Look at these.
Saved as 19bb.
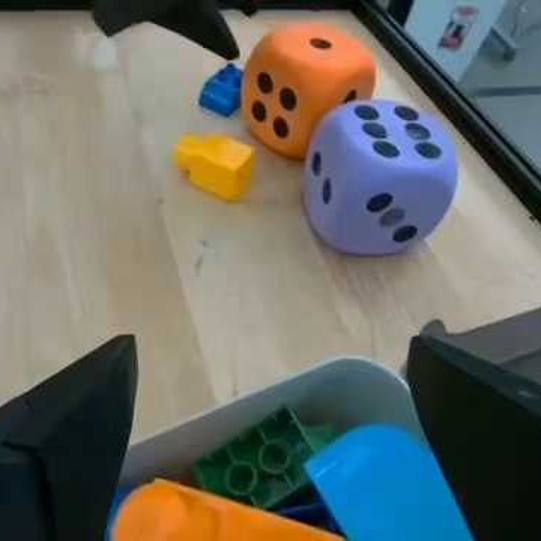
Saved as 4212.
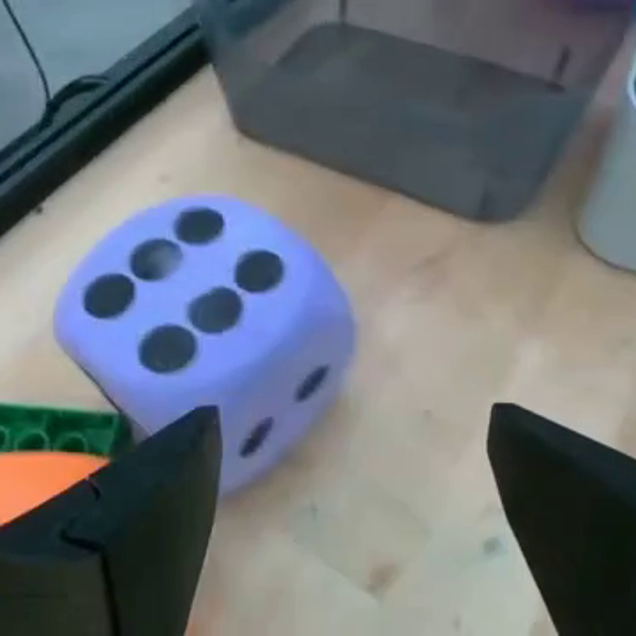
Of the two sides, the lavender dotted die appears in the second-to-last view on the right.
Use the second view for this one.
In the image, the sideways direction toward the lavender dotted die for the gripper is left.
